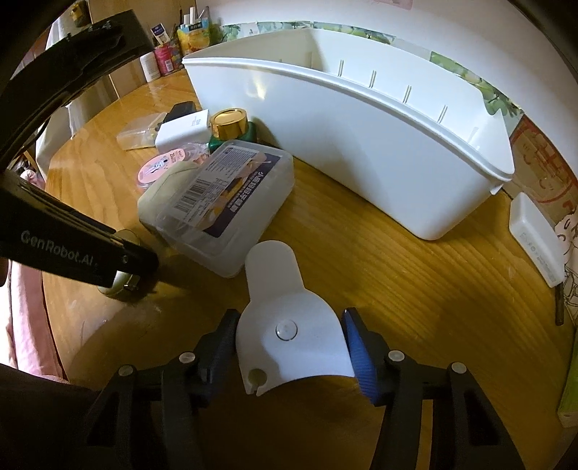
How much distance separates the camera from the spot at pixel [159, 128]? -> 19.3 cm
What distance is the spot at pixel [107, 229] from the camera at? -> 12.5 cm
What's the 3D distance the spot at pixel [348, 82] to the spot at pixel [107, 229]? -> 18.7 cm
between the spot at pixel [219, 288] and the spot at pixel [467, 207] which is further from camera -> the spot at pixel [219, 288]
Check which of the spot at pixel [311, 120] and the spot at pixel [348, 82] is farther from the camera. -> the spot at pixel [311, 120]
Compute the norm of the vector from the spot at pixel [159, 128] to the spot at pixel [467, 207]. -> 29.6 cm
How far from the camera would you say the spot at pixel [242, 417] is? -> 9.9 cm
